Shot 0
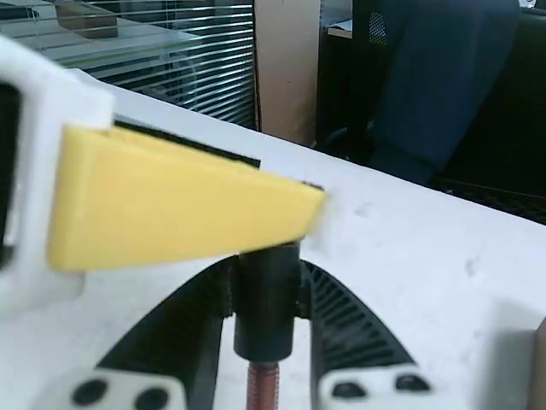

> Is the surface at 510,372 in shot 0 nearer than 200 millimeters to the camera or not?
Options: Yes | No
No
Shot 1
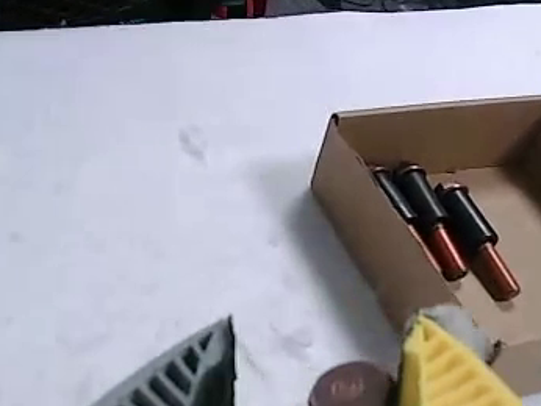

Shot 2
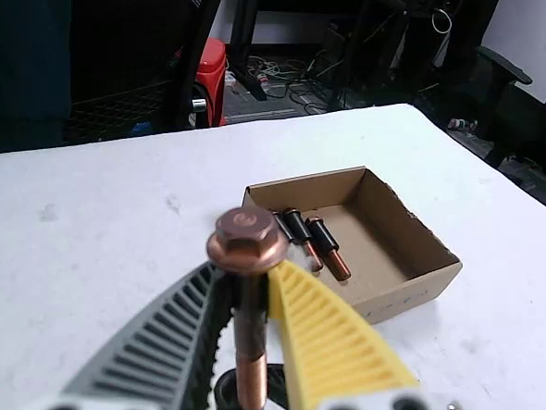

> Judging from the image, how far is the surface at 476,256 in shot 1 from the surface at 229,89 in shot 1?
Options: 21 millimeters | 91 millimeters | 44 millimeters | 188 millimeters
188 millimeters
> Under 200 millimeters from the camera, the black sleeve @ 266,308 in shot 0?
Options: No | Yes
Yes
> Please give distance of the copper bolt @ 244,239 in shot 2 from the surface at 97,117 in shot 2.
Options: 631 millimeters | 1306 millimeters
631 millimeters
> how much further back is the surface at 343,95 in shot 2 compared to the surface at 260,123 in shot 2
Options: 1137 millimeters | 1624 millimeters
1624 millimeters
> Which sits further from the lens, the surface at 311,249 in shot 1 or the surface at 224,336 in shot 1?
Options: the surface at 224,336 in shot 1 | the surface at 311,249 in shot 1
the surface at 311,249 in shot 1
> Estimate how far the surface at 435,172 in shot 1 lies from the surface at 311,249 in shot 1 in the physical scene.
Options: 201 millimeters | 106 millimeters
106 millimeters
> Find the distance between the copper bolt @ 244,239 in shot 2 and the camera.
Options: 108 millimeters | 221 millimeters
108 millimeters
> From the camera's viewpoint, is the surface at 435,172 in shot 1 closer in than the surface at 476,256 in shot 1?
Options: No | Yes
No
